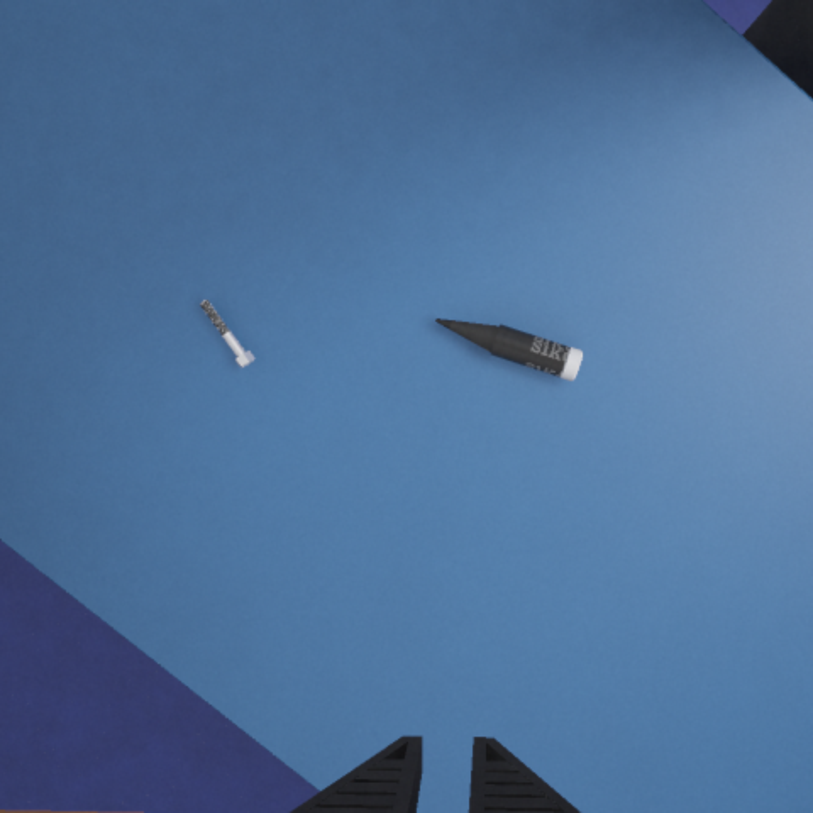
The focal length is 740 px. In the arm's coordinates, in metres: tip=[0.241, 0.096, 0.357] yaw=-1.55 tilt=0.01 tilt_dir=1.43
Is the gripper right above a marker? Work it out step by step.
Marker: pixel (520, 348)
Where the gripper would land: (486, 460)
Error right in the picture ≈ 0.019 m
Error up in the picture ≈ 0.070 m
Picture right, in the arm's axes = (cos(yaw), sin(yaw)) = (cos(-1.55), sin(-1.55)) = (0.021, -1.000)
Picture up, in the arm's axes = (-sin(yaw), cos(yaw)) = (1.000, 0.021)
Move = error right · picture right + error up · picture up = 0.019 · (0.021, -1.000) + 0.070 · (1.000, 0.021) = (0.070, -0.018) m
Target = tip + move = (0.241, 0.096) + (0.070, -0.018) = (0.311, 0.078) m
Length of the move = √(0.070² + (-0.018)²) = 0.072 m
Lined up (within 0.02 m)? 0.072 ≥ 0.02, so no
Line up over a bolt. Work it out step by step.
Bolt: pixel (227, 336)
Where the gripper would land: (486, 460)
Error right in the picture ≈ -0.154 m
Error up in the picture ≈ 0.076 m
Picture right, in the arm's axes = (cos(yaw), sin(yaw)) = (cos(-1.55), sin(-1.55)) = (0.021, -1.000)
Picture up, in the arm's axes = (-sin(yaw), cos(yaw)) = (1.000, 0.021)
Move = error right · picture right + error up · picture up = -0.154 · (0.021, -1.000) + 0.076 · (1.000, 0.021) = (0.073, 0.156) m
Target = tip + move = (0.241, 0.096) + (0.073, 0.156) = (0.314, 0.252) m
Length of the move = √(0.073² + 0.156²) = 0.172 m
Lined up to begin with (within 0.02 m)? 0.172 ≥ 0.02, so no
